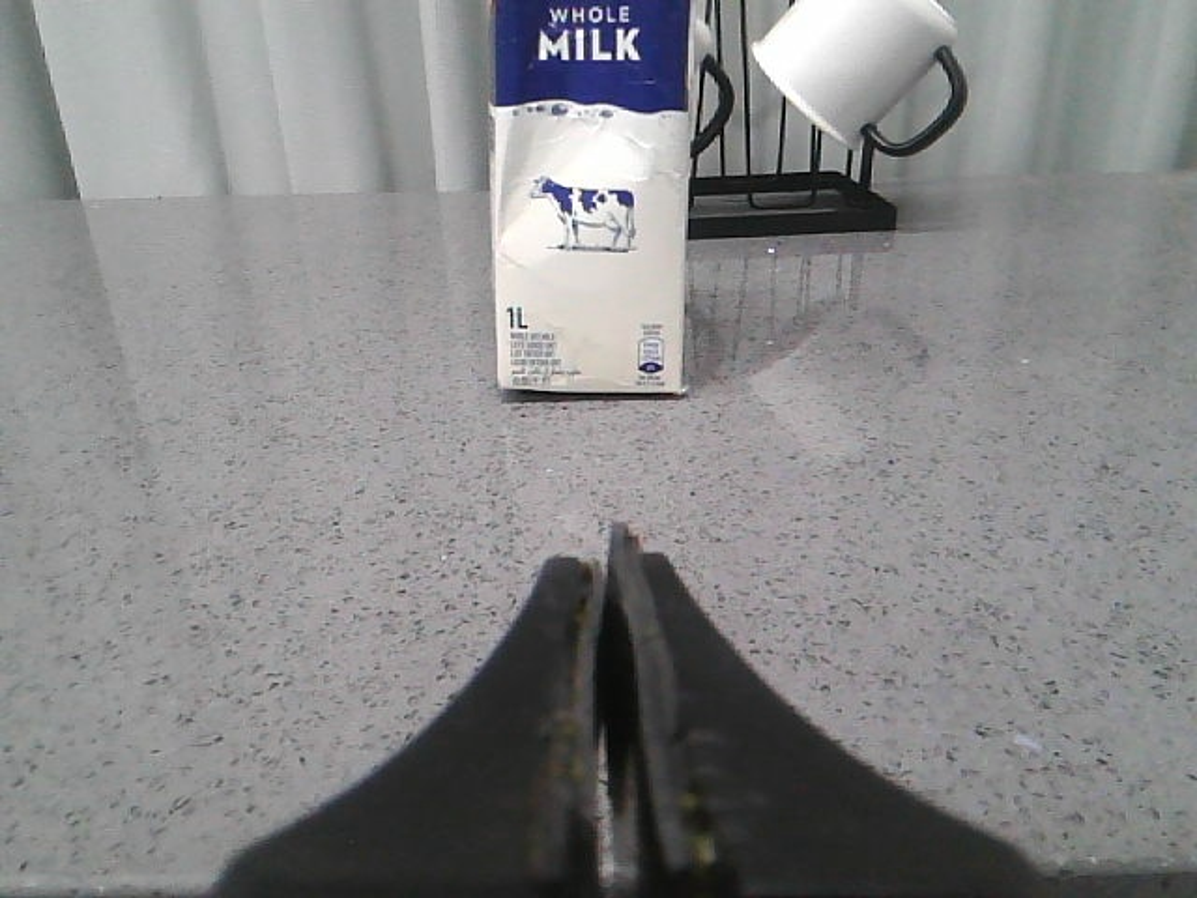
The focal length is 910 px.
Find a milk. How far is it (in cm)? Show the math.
Location: (588, 111)
Edges: (492, 194), (686, 197)
Size in the image = √((686 - 492)² + (197 - 194)²) = 194 px
Physical size ≈ 7.1 cm
Depth = focal length × physical size / size in the image = 910 × 7.1 / 194 = 33.3 cm
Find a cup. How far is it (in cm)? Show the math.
Location: (842, 57)
Edges: (769, 77), (964, 77)
Size in the image = 964 - 769 = 195 px
Physical size ≈ 11.0 cm
Depth = focal length × physical size / size in the image = 910 × 11.0 / 195 = 51.3 cm
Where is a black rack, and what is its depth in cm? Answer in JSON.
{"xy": [721, 214], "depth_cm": 64.8}
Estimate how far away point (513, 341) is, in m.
0.358
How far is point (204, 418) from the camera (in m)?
0.371
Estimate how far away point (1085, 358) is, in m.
0.394
